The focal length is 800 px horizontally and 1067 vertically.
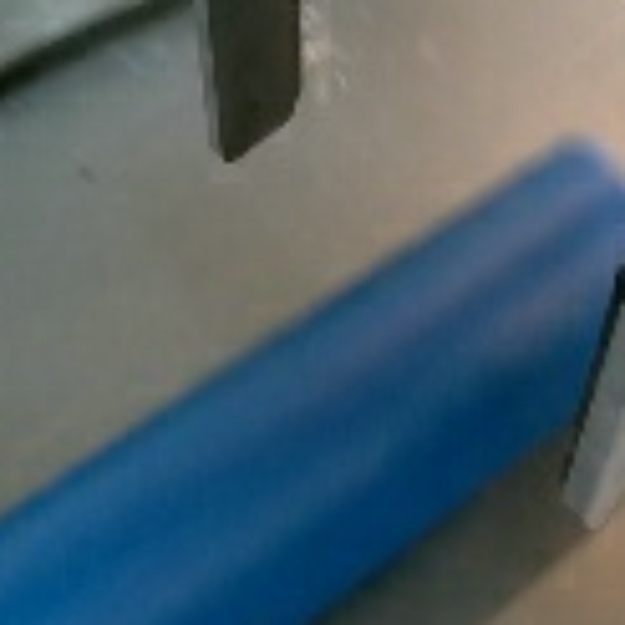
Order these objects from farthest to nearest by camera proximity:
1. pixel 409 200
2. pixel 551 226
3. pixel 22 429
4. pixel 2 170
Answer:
pixel 2 170 → pixel 409 200 → pixel 22 429 → pixel 551 226

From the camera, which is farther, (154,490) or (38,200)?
(38,200)

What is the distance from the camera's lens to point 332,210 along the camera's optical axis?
0.222 m

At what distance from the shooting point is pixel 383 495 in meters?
0.139

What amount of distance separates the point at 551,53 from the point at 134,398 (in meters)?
0.149

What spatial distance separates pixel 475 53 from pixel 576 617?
5.73 inches

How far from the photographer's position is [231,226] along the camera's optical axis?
0.732 ft

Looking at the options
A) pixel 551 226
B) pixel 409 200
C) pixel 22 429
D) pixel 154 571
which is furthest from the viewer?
pixel 409 200

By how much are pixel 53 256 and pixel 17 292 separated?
12mm

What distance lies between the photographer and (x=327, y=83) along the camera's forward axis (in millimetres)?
252

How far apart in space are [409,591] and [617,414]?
5.9 centimetres

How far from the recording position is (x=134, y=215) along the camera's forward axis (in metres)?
0.230

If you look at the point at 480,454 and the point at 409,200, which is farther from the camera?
the point at 409,200

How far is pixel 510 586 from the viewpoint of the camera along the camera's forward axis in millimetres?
158

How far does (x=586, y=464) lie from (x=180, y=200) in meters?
0.139

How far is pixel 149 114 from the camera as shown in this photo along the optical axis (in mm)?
254

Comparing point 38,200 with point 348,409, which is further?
point 38,200

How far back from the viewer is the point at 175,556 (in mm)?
129

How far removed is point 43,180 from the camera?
0.242m

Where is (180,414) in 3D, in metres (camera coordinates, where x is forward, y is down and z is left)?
(0.143, 0.014, 0.023)

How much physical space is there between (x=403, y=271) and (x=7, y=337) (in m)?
0.112

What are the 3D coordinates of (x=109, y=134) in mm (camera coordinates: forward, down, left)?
(250, -40, 61)

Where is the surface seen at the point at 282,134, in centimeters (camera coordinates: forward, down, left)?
(24.2, -3.9, 0.9)
